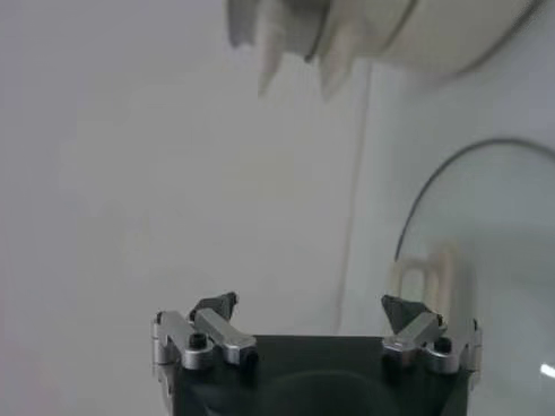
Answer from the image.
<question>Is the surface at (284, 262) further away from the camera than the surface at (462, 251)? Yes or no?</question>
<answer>yes</answer>
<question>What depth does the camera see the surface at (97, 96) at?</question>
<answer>From the lens, the surface at (97, 96) is about 607 mm away.</answer>
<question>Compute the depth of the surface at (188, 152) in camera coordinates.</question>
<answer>Measured from the camera, the surface at (188, 152) is 616 mm away.</answer>
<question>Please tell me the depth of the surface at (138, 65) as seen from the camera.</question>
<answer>Relative to the camera, the surface at (138, 65) sits at a depth of 608 mm.</answer>
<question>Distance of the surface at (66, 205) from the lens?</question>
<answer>The depth of the surface at (66, 205) is 609 mm.</answer>
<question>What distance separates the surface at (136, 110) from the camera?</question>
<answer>The estimated depth of the surface at (136, 110) from the camera is 610 mm.</answer>
